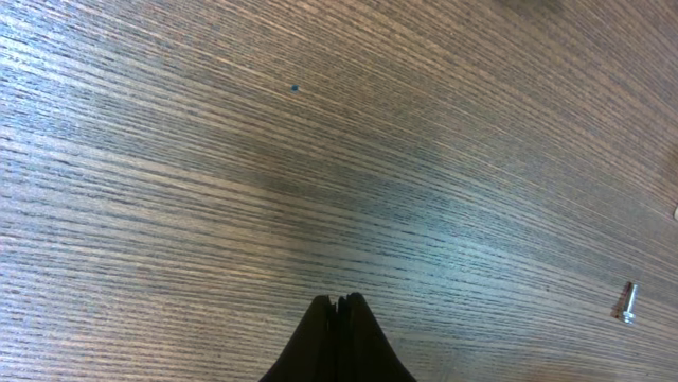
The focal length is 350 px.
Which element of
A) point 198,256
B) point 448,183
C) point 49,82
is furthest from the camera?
point 448,183

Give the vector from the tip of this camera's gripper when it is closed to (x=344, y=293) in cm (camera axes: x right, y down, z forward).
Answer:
(0.3, 0.4, 3.3)

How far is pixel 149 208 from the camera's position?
0.10 meters

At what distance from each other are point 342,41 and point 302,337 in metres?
0.09

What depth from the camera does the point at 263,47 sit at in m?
0.10

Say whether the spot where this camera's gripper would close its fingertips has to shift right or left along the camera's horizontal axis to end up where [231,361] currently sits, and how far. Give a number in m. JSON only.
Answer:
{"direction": "left", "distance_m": 0.036}

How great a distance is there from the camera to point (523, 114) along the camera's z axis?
0.14 metres

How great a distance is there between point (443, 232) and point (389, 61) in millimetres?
70

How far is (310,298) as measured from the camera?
0.12m

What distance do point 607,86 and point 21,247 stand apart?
9.13 inches

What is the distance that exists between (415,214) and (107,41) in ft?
0.37

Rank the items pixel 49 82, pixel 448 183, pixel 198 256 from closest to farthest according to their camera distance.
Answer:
pixel 49 82 < pixel 198 256 < pixel 448 183

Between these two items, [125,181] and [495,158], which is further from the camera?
[495,158]

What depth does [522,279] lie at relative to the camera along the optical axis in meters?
0.16

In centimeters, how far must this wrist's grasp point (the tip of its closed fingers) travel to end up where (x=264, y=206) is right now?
4.1

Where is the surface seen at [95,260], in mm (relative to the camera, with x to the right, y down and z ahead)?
(-70, 20, 98)

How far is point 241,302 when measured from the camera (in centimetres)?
11.5

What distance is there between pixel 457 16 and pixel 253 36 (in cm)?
7.5

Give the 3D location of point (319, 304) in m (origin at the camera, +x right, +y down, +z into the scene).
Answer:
(-0.005, 0.028, 0.085)

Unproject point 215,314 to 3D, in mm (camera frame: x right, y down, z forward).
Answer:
(-41, 40, 113)

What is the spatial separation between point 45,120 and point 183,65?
37 mm

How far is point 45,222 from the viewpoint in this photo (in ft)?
0.30

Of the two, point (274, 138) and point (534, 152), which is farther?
point (534, 152)

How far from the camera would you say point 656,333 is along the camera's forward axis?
215 millimetres

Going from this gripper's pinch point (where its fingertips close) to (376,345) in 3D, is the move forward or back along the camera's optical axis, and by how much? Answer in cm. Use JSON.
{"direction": "back", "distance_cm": 3.0}

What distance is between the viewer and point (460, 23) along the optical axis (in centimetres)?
12.7

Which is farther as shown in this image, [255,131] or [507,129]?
[507,129]
